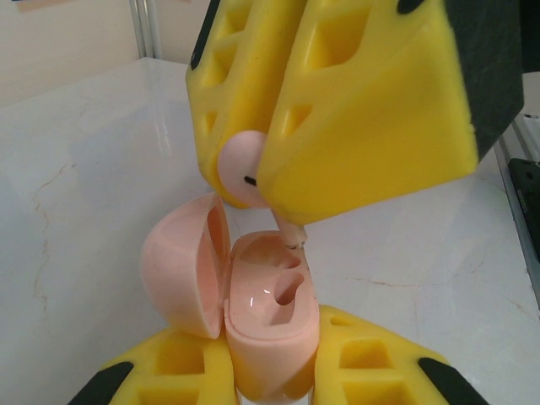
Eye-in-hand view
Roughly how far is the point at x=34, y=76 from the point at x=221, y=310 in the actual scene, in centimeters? 67.2cm
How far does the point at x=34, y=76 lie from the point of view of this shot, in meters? 0.562m
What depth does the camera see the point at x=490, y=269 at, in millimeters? 290mm
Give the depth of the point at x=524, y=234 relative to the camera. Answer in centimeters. 33.0cm
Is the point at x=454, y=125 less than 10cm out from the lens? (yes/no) yes
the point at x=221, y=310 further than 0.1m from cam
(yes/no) no
